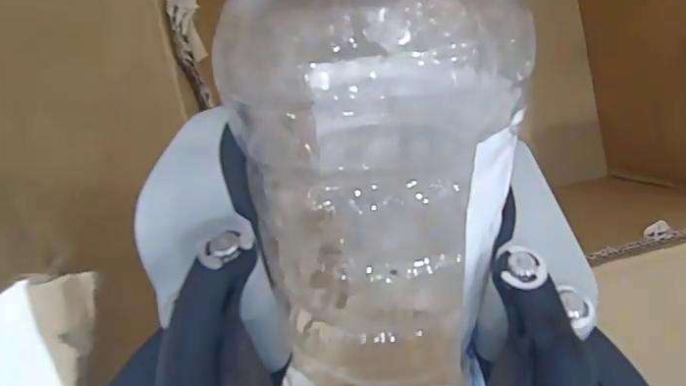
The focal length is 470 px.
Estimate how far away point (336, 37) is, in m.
0.079
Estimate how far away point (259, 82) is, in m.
0.083
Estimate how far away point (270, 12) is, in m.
0.083
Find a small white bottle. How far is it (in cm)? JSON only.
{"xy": [373, 55], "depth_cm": 7.9}
